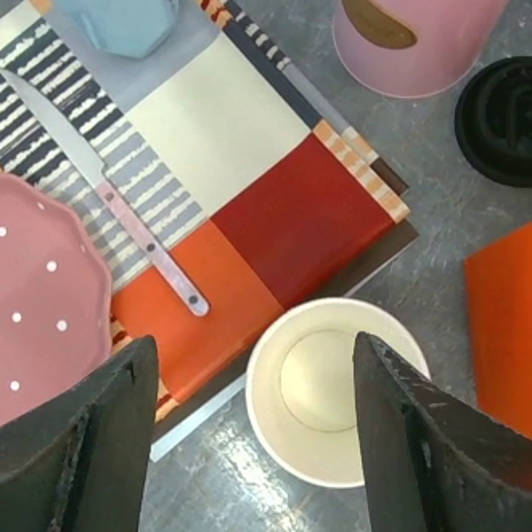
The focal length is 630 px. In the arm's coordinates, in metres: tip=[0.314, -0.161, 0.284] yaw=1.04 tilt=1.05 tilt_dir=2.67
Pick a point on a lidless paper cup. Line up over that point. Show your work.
Lidless paper cup: pixel (325, 388)
Going straight down, the gripper lands at: (299, 364)
Gap right in the image ≈ 0.015 m
Gap up in the image ≈ -0.014 m
Image right, in the arm's axes = (cos(yaw), sin(yaw)) = (cos(1.04), sin(1.04)) = (0.506, 0.862)
Image up, in the arm's axes = (-sin(yaw), cos(yaw)) = (-0.862, 0.506)
Move = gap right * image right + gap up * image up = 0.015 * (0.506, 0.862) + (-0.014) * (-0.862, 0.506) = (0.020, 0.006) m
Goal = tip + move = (0.314, -0.161) + (0.020, 0.006) = (0.334, -0.155) m
Distance to move = sqrt(0.020^2 + 0.006^2) = 0.021 m
Already lined up (within 0.02 m)? 0.021 >= 0.02, so no
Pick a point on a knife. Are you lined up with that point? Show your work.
Knife: pixel (100, 188)
Going straight down, the gripper lands at: (299, 364)
Gap right in the image ≈ -0.137 m
Gap up in the image ≈ 0.120 m
Image right, in the arm's axes = (cos(yaw), sin(yaw)) = (cos(1.04), sin(1.04)) = (0.506, 0.862)
Image up, in the arm's axes = (-sin(yaw), cos(yaw)) = (-0.862, 0.506)
Move = gap right * image right + gap up * image up = -0.137 * (0.506, 0.862) + 0.120 * (-0.862, 0.506) = (-0.173, -0.057) m
Goal = tip + move = (0.314, -0.161) + (-0.173, -0.057) = (0.141, -0.218) m
Distance to move = sqrt((-0.173)^2 + (-0.057)^2) = 0.182 m
Lined up (within 0.02 m)? 0.182 >= 0.02, so no
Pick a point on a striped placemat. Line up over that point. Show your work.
Striped placemat: pixel (206, 122)
Going straight down, the gripper lands at: (299, 364)
Gap right in the image ≈ -0.064 m
Gap up in the image ≈ 0.166 m
Image right, in the arm's axes = (cos(yaw), sin(yaw)) = (cos(1.04), sin(1.04)) = (0.506, 0.862)
Image up, in the arm's axes = (-sin(yaw), cos(yaw)) = (-0.862, 0.506)
Move = gap right * image right + gap up * image up = -0.064 * (0.506, 0.862) + 0.166 * (-0.862, 0.506) = (-0.175, 0.029) m
Goal = tip + move = (0.314, -0.161) + (-0.175, 0.029) = (0.139, -0.132) m
Distance to move = sqrt((-0.175)^2 + 0.029^2) = 0.177 m
Already lined up (within 0.02 m)? 0.177 >= 0.02, so no
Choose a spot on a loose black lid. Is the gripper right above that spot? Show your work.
Loose black lid: pixel (524, 121)
Going straight down, the gripper lands at: (299, 364)
Gap right in the image ≈ 0.147 m
Gap up in the image ≈ 0.156 m
Image right, in the arm's axes = (cos(yaw), sin(yaw)) = (cos(1.04), sin(1.04)) = (0.506, 0.862)
Image up, in the arm's axes = (-sin(yaw), cos(yaw)) = (-0.862, 0.506)
Move = gap right * image right + gap up * image up = 0.147 * (0.506, 0.862) + 0.156 * (-0.862, 0.506) = (-0.060, 0.206) m
Goal = tip + move = (0.314, -0.161) + (-0.060, 0.206) = (0.254, 0.045) m
Distance to move = sqrt((-0.060)^2 + 0.206^2) = 0.215 m
Lined up (within 0.02 m)? 0.215 >= 0.02, so no
